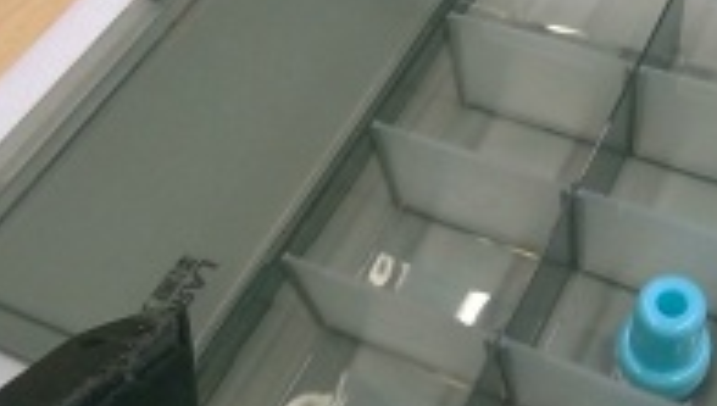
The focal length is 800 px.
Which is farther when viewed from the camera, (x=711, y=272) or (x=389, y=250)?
(x=389, y=250)

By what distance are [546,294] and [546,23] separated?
120 millimetres

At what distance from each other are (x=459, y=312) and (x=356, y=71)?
0.11 meters

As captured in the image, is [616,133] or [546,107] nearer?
[616,133]

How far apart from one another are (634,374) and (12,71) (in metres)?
0.28

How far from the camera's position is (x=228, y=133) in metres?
0.30

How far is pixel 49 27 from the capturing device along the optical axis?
368mm

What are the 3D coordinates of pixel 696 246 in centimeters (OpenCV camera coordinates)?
(9.0, 1.1, 20.0)

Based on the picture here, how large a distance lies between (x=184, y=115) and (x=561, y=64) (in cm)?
14.2

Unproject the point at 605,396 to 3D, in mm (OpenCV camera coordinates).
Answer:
(59, 47, 182)

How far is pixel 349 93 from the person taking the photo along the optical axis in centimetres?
29.8

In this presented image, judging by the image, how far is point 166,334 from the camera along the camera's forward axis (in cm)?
8.5

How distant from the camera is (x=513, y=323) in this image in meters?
0.20

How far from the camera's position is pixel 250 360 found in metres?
0.25

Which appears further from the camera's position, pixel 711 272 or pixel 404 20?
pixel 404 20

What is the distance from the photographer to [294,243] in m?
0.22

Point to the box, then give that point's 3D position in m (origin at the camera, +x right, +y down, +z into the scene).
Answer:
(517, 74), at (0.053, -0.042, 0.262)

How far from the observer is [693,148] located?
0.24m
